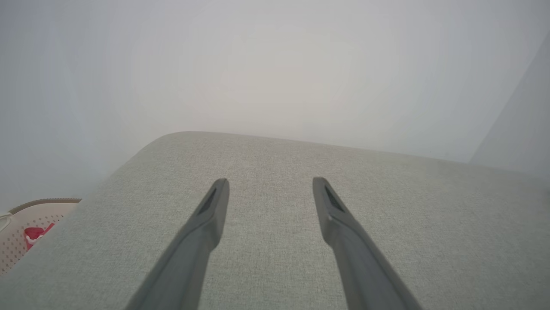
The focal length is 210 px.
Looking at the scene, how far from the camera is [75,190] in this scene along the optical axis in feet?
2.23

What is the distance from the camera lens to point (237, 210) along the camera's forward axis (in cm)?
27.7

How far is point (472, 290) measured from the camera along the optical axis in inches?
8.19

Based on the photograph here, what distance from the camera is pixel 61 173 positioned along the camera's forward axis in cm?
62.1

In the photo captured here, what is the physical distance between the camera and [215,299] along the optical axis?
7.67 inches

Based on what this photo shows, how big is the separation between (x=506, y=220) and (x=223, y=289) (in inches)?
15.19

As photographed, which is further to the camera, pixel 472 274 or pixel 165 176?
pixel 165 176

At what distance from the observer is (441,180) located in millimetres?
339

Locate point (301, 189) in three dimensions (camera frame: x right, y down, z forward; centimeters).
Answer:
(4.1, 6.0, 31.2)

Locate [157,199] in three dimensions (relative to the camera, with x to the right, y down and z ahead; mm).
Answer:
(-161, 70, 287)

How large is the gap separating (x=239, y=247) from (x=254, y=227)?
3.0 centimetres

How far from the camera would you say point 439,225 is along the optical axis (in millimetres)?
267

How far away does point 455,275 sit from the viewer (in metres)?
0.22

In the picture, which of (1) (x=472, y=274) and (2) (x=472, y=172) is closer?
(1) (x=472, y=274)

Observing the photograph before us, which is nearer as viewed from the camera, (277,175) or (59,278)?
(59,278)

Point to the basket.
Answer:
(25, 224)

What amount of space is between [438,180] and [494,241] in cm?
10.9

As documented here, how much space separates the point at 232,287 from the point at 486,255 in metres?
0.30
